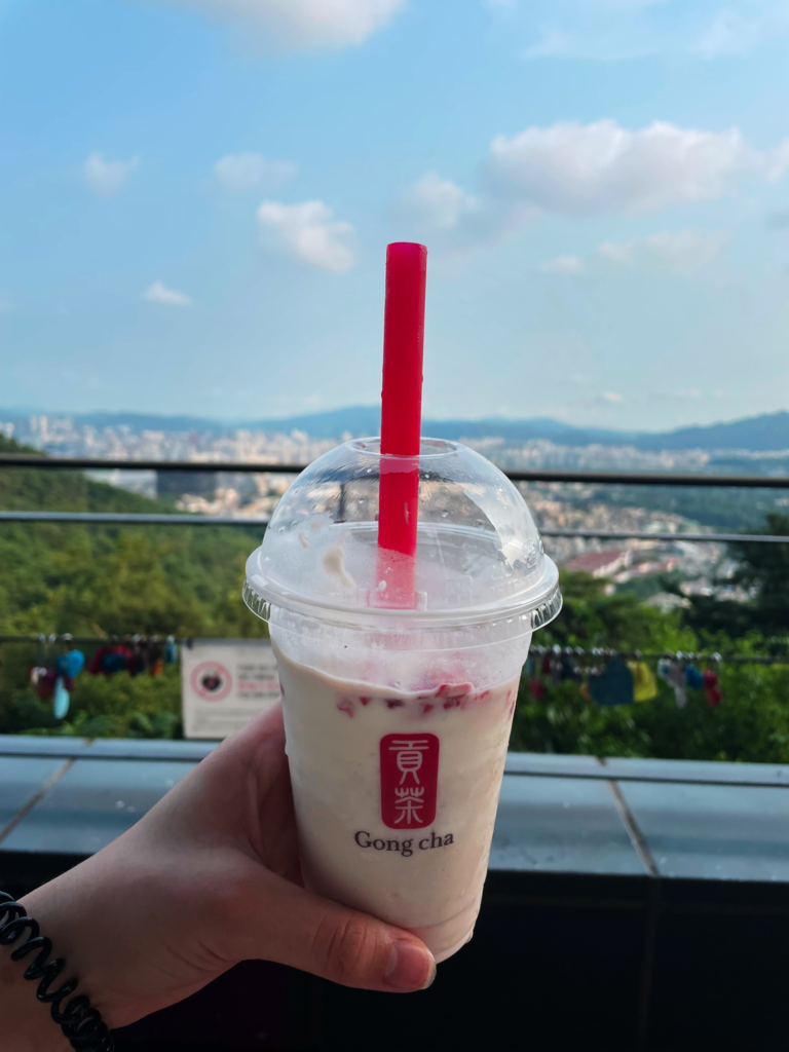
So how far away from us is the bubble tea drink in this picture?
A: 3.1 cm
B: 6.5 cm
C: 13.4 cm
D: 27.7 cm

D: 27.7 cm

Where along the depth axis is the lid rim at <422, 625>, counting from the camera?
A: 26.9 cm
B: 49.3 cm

A: 26.9 cm

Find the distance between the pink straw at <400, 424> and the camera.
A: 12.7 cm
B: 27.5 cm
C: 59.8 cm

B: 27.5 cm

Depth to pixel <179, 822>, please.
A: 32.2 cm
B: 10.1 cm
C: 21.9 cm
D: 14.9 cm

A: 32.2 cm

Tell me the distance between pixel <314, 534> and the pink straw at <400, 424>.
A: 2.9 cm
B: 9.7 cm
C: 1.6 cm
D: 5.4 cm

D: 5.4 cm

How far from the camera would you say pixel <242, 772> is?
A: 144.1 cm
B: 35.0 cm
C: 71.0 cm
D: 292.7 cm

B: 35.0 cm

